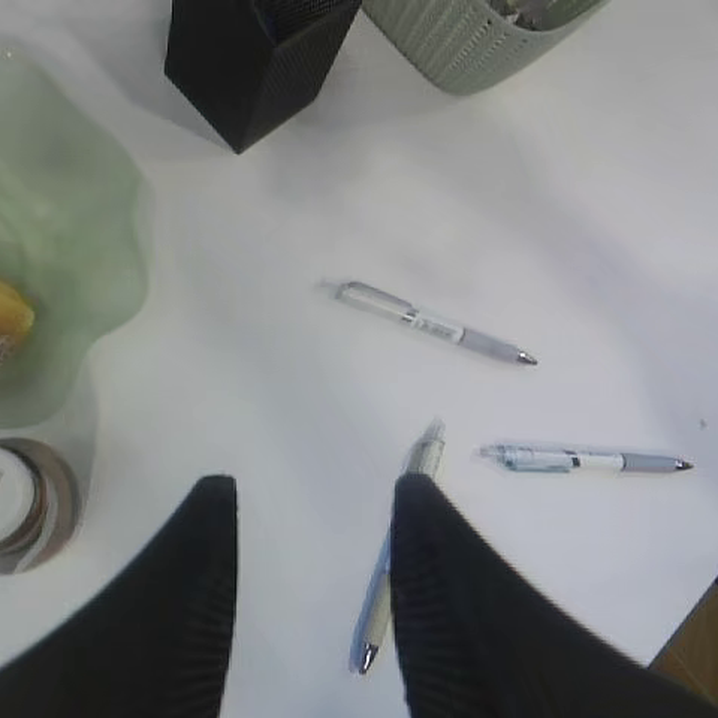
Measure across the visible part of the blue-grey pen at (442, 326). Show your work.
Actual size ≈ 13.9 cm
Edges: (339, 287), (538, 362)
Size in the image = √((538 − 339)² + (362 − 287)²) = 213 px
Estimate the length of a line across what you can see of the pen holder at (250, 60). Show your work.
Actual size ≈ 9.8 cm
Edges: (168, 76), (325, 76)
Size in the image = 325 − 168 = 157 px
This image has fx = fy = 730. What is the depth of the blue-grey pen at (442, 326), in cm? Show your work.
Distance = focal length × actual size / size in the image = 730 × 13.9 / 213 = 47.6 cm
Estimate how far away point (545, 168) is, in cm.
52.6
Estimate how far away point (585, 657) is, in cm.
7.0
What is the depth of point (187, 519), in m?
0.100
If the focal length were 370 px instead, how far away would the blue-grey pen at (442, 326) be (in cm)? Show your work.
Distance = focal length × actual size / size in the image = 370 × 13.9 / 213 = 24.1 cm
